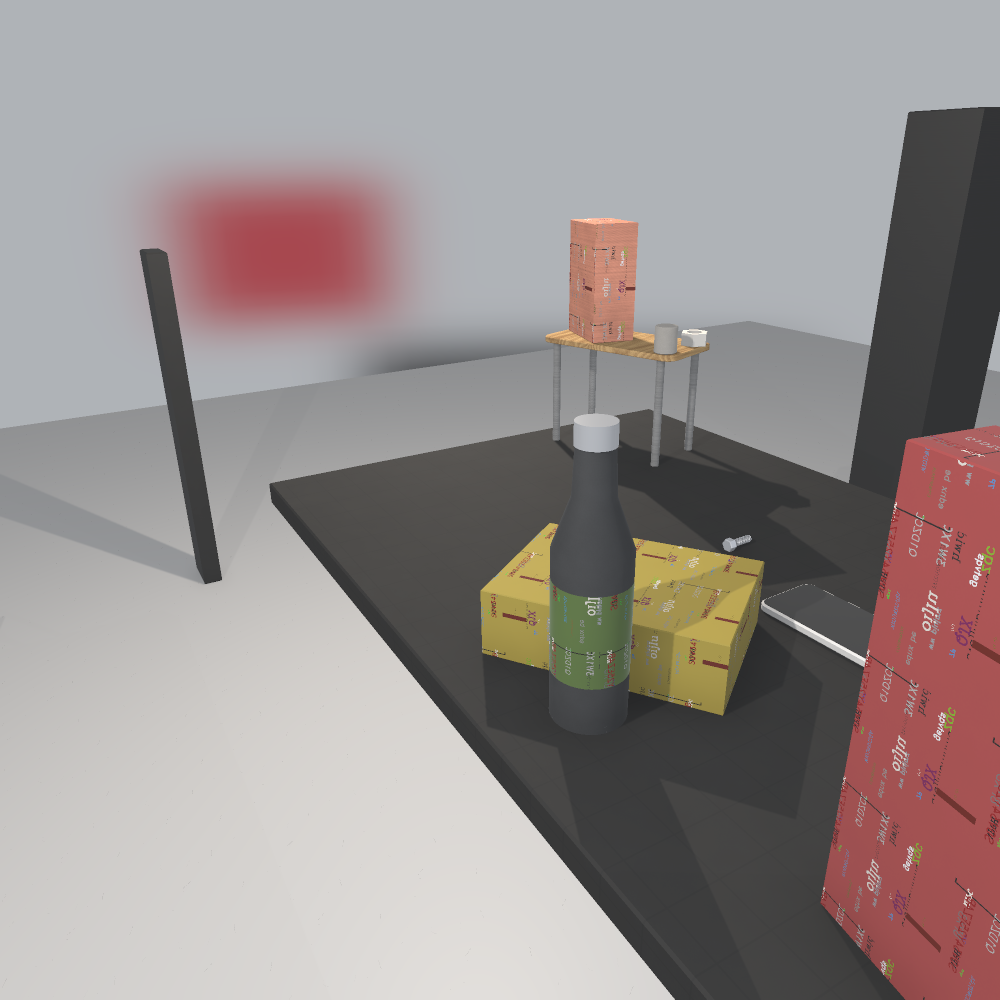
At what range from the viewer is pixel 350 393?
4741 mm

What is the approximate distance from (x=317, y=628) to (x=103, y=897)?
0.949 meters

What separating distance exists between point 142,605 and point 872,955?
96.16 inches

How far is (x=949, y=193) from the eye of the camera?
2534 mm

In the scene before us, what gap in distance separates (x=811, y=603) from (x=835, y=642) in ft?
0.214

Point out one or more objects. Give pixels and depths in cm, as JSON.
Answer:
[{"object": "cylinder", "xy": [665, 339], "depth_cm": 103.6}, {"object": "box", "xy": [602, 279], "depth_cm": 108.4}]

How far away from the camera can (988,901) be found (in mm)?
347

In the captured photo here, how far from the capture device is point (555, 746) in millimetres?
584

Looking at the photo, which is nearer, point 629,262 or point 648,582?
point 648,582

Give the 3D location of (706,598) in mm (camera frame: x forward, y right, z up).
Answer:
(652, 166, -79)

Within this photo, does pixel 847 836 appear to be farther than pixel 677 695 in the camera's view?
No

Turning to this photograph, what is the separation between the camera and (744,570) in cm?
69.5

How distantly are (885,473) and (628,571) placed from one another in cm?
272.4

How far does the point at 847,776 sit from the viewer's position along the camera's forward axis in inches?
16.53

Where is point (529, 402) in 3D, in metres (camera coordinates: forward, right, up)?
(4.502, 0.164, 0.541)

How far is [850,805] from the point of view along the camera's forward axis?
421 millimetres

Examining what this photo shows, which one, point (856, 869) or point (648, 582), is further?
point (648, 582)

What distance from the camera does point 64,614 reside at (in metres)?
2.451
